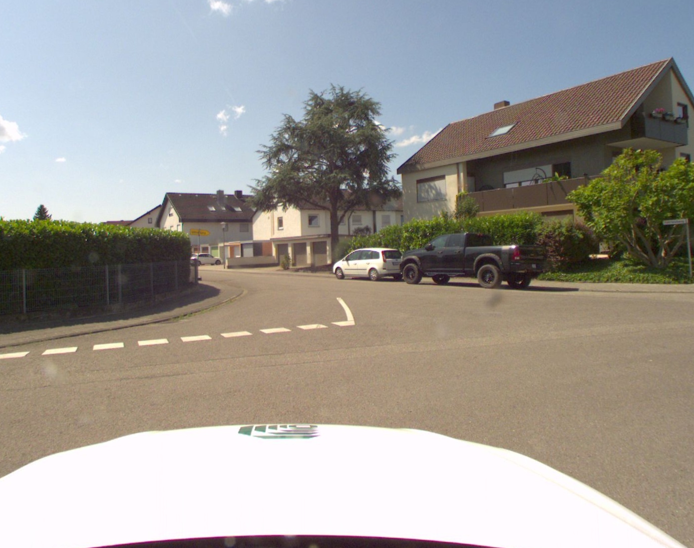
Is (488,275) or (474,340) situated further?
(488,275)

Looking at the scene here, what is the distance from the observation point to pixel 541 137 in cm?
2658

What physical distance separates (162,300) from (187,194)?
198 feet

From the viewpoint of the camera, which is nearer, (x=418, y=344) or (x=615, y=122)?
(x=418, y=344)

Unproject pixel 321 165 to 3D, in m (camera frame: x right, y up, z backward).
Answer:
(-2.23, 8.41, -37.74)

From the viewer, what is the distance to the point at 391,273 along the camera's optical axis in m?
23.6

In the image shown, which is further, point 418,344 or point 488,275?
point 488,275

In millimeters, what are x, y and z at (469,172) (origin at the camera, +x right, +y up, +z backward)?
(7264, 6226, -31134)

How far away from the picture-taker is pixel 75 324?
1051cm

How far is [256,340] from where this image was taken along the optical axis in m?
7.99

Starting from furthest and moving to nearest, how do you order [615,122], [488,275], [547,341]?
[615,122] > [488,275] > [547,341]

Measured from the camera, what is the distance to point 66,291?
11.7 meters

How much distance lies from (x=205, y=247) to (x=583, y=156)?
46.3 m

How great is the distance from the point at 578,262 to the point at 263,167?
23101mm

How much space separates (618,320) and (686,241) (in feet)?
41.9

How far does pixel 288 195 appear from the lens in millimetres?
35875

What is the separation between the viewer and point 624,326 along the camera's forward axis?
9003mm

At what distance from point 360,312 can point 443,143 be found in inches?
1020

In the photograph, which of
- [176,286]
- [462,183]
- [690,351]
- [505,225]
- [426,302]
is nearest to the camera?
[690,351]

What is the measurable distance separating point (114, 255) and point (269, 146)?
23712mm

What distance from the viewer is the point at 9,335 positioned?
30.2 ft

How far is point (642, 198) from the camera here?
18.9 m

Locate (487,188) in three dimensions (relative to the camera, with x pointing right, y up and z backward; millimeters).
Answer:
(8277, 5200, -30960)
